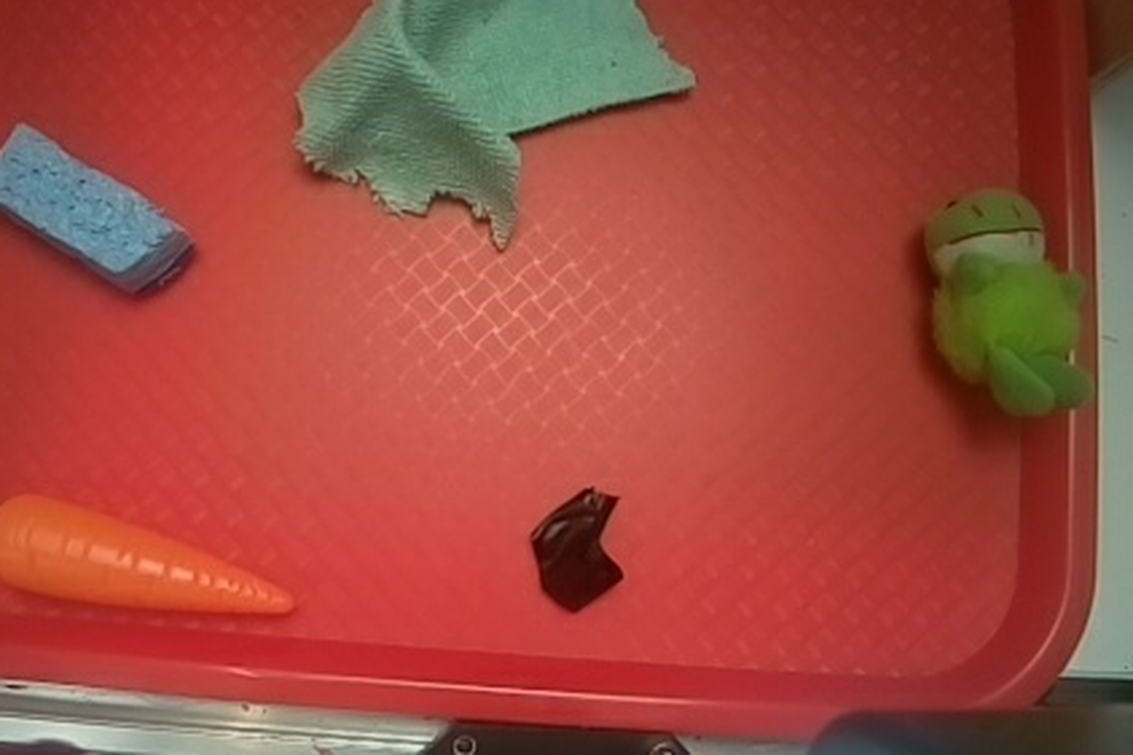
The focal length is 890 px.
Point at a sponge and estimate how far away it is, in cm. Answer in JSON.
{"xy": [79, 208], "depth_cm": 26.9}
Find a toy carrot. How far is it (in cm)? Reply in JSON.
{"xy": [114, 554], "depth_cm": 27.0}
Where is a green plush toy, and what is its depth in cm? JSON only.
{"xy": [1002, 296], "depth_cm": 25.6}
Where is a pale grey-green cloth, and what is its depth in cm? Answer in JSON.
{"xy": [495, 60], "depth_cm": 28.8}
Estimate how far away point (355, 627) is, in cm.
28.0
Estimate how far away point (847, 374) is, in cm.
28.2
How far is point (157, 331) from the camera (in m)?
0.288
